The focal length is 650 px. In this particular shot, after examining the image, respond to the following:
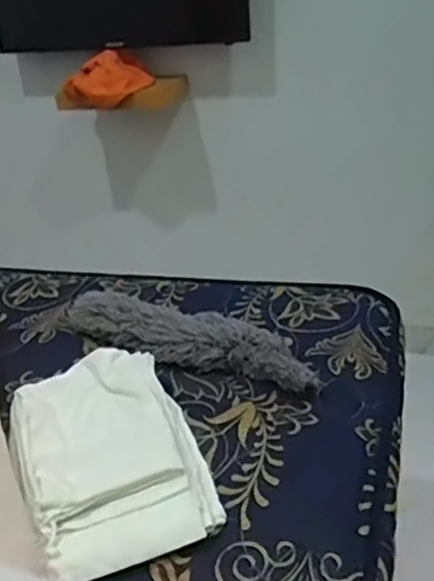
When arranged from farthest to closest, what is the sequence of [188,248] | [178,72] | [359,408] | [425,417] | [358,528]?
[188,248]
[178,72]
[425,417]
[359,408]
[358,528]

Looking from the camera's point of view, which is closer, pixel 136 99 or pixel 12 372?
pixel 12 372

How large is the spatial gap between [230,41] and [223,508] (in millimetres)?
1219

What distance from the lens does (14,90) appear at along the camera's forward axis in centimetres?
180.8

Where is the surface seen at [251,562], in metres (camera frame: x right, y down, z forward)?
(0.034, 0.268, 0.629)

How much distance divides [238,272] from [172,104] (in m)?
0.61

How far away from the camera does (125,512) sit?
66.7cm

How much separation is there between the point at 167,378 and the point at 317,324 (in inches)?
10.00

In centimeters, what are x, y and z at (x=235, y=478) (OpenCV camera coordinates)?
(2.1, 21.1, 72.2)

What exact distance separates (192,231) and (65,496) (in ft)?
4.42

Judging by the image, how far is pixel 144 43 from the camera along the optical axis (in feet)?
5.52

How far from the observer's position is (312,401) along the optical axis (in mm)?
834

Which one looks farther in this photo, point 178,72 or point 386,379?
point 178,72

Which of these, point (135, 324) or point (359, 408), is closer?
point (359, 408)

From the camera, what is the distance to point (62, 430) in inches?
30.37

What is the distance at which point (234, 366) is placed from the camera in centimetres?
88.8

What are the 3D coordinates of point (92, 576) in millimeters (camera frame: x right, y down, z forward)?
(-123, 282, 624)

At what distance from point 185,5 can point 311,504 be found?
126.8 centimetres

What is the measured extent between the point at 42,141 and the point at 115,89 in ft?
1.25

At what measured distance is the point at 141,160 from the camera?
1770 mm

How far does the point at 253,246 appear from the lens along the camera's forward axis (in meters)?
1.98

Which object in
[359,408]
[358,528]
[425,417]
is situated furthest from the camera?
[425,417]

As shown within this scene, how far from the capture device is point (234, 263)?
2.03 meters
